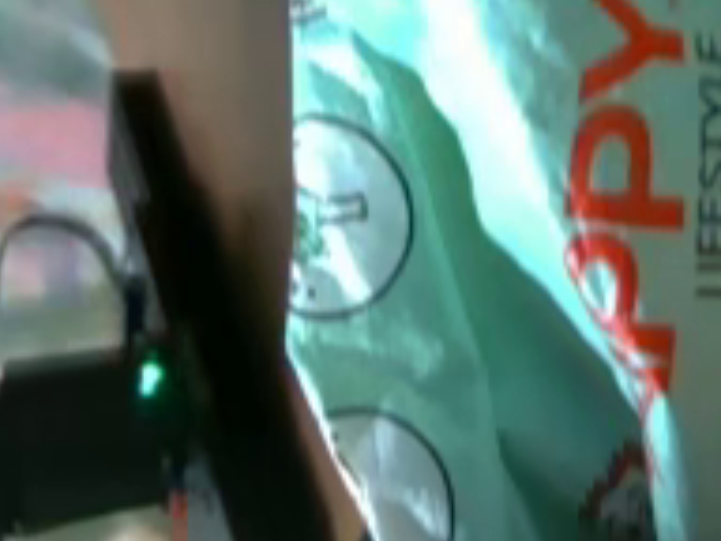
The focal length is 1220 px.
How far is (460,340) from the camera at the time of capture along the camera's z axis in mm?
75

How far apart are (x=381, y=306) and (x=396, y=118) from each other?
0.012 m

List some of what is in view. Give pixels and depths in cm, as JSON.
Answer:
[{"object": "mint packet", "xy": [550, 110], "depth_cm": 6.9}, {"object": "green pouch", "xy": [625, 110], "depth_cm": 6.8}]

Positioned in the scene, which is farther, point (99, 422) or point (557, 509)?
point (99, 422)

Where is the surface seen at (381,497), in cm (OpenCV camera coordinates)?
(0.2, 1.3, 7.5)

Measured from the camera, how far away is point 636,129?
0.224 feet

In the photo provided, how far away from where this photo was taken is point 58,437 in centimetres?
46.9

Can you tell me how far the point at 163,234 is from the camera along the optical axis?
533 millimetres

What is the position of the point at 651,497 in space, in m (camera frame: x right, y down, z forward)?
(0.017, 0.013, 0.071)

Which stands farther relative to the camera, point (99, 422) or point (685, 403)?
point (99, 422)

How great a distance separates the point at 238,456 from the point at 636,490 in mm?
393

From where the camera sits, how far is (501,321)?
0.075 metres

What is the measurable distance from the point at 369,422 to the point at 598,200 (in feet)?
0.065

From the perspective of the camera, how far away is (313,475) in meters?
0.431

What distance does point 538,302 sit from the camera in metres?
0.075

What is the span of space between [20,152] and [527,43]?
41.39 inches

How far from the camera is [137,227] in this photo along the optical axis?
21.02 inches

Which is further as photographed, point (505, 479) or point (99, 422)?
point (99, 422)
